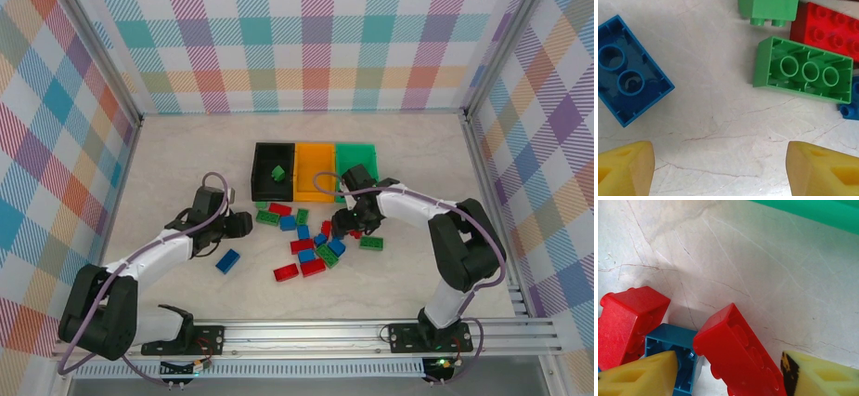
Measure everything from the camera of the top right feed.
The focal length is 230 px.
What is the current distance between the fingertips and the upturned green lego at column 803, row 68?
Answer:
9.0 centimeters.
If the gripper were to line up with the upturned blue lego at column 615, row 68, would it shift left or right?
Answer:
Left.
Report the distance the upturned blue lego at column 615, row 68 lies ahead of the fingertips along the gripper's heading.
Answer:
3.4 centimeters.
